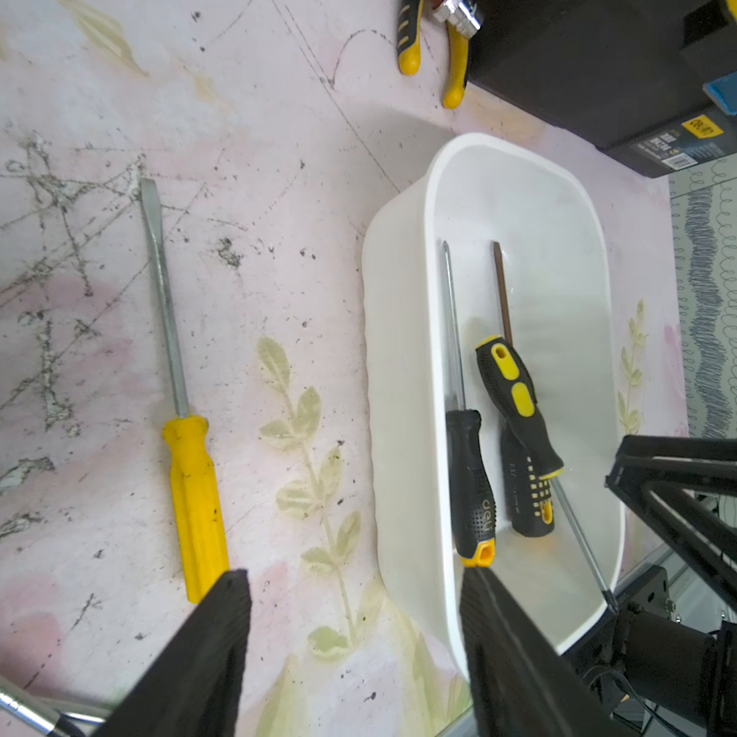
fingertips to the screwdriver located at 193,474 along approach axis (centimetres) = 6.4
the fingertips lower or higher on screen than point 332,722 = higher
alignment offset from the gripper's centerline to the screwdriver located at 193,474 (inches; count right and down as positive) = (-2.5, 0.9)
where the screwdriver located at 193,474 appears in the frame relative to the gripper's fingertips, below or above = above
